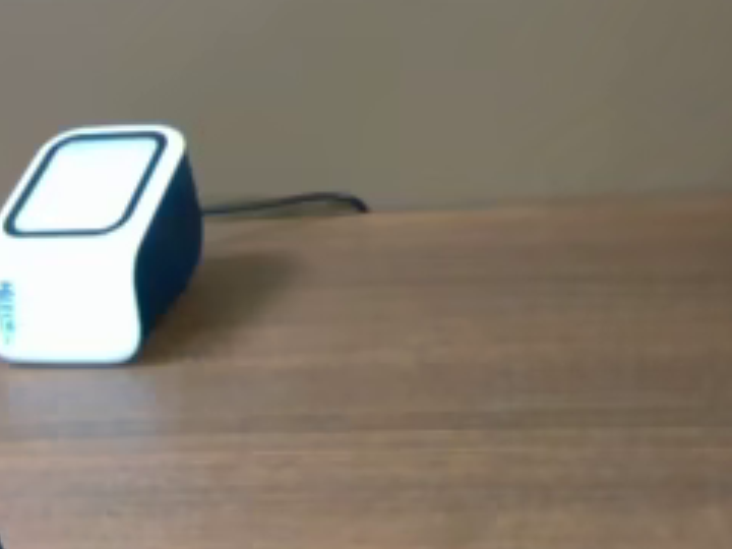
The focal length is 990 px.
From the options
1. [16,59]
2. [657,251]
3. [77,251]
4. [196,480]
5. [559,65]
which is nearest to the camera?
[196,480]

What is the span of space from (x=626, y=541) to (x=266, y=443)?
0.545 feet

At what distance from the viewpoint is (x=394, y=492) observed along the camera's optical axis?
1.321 ft

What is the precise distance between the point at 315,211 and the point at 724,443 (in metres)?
0.343

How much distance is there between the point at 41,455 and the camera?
0.465 metres

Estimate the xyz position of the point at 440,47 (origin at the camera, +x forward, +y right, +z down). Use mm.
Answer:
(600, 47, -139)

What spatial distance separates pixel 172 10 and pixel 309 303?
8.16 inches

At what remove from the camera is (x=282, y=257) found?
0.612m

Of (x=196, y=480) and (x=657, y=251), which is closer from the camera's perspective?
(x=196, y=480)

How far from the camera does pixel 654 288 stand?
1.691 ft

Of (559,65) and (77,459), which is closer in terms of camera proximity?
(77,459)

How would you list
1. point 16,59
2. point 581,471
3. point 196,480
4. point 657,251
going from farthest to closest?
point 16,59
point 657,251
point 196,480
point 581,471

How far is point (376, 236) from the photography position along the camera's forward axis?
0.619 meters

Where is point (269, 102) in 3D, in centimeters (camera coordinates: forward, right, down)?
(63.6, -5.9, -11.0)

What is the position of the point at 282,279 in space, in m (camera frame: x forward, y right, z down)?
(0.586, -0.046, 0.002)

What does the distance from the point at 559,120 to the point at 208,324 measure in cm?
24.7

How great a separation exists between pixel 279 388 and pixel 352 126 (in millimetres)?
215

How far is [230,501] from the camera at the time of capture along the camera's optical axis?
41.4 cm

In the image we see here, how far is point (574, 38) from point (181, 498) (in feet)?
1.143

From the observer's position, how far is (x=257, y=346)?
522 mm

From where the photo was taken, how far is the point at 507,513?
1.246ft

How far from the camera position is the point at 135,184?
54.2 cm
